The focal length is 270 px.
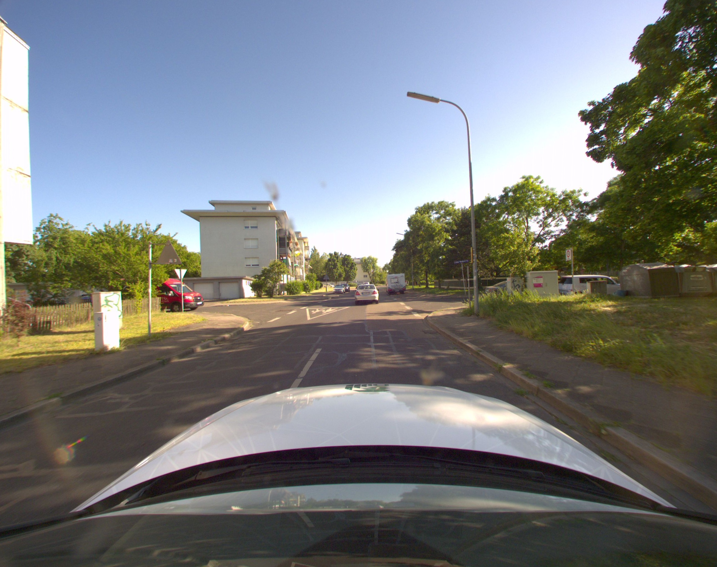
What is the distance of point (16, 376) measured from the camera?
498 centimetres

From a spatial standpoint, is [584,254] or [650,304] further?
[584,254]

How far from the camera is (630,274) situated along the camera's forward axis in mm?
13948

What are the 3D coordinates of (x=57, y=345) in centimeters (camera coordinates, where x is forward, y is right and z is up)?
(750, -854, -174)

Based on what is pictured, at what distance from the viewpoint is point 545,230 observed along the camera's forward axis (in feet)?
83.0

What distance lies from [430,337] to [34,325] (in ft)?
36.2

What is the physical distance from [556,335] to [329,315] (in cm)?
948

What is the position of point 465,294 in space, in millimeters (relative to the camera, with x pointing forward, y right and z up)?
(24023, 9144, -1115)

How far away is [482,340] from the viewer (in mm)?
6759

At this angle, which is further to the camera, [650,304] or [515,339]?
[650,304]

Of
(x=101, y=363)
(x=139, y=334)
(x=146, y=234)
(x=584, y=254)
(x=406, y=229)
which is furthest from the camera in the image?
(x=406, y=229)

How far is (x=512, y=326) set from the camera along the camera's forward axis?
7.30 meters

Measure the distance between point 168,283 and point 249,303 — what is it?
295 inches

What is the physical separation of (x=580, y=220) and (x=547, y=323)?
26.7 meters

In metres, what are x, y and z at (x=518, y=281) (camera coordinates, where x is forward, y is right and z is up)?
(14.51, 8.37, 0.04)

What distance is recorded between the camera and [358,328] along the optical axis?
914 centimetres

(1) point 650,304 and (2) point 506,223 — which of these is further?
(2) point 506,223

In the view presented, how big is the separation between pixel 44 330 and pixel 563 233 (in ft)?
110

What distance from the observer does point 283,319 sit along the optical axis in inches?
503

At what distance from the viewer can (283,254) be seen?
41.1m

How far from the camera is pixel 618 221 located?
36.4ft

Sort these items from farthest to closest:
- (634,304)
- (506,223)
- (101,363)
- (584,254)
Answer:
(506,223)
(584,254)
(634,304)
(101,363)

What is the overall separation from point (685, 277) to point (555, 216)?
55.8 ft
